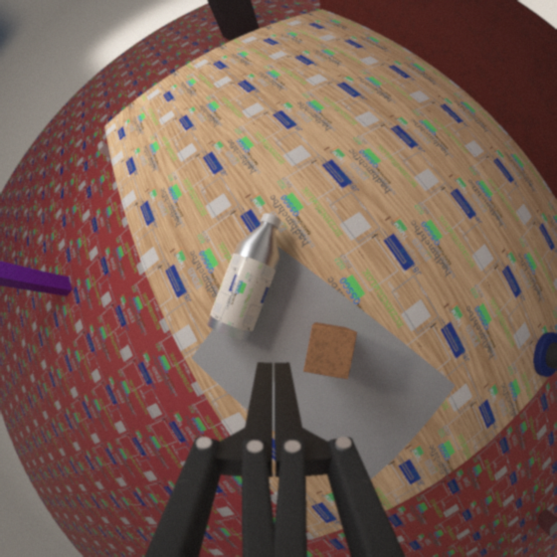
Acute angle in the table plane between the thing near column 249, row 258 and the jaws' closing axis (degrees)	69
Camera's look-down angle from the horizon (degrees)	77
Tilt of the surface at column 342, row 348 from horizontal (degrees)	0
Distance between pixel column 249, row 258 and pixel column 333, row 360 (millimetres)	179
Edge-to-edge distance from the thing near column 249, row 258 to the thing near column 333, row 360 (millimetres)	81
